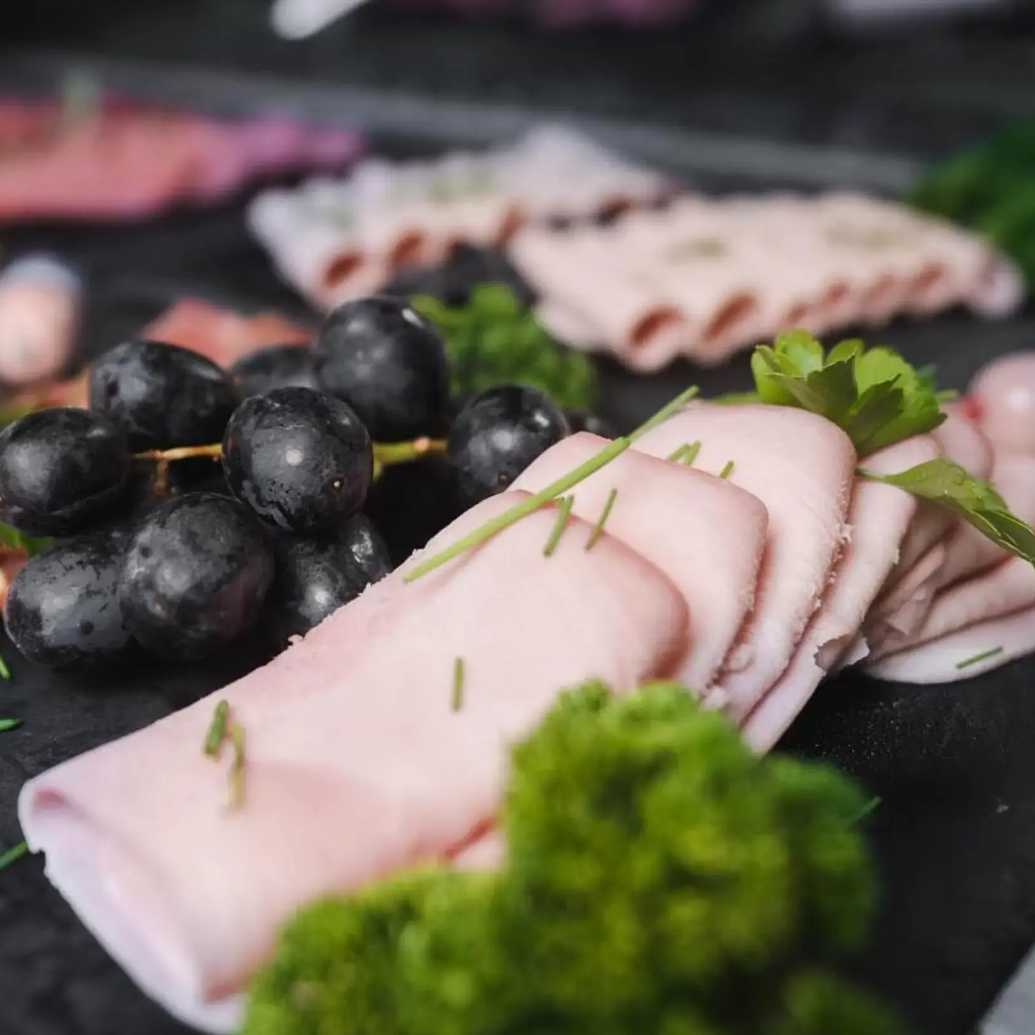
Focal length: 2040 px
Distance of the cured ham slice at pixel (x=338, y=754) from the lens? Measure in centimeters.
Approximately 31.1 cm.
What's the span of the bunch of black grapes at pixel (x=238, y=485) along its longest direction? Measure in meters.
Approximately 0.099 m.
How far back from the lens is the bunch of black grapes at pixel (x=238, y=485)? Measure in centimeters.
Approximately 35.8 cm.
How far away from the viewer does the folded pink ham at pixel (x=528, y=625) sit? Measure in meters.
Approximately 0.317 m.
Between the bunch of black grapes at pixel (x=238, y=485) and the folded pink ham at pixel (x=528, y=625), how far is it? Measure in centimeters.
Approximately 6.4 cm.
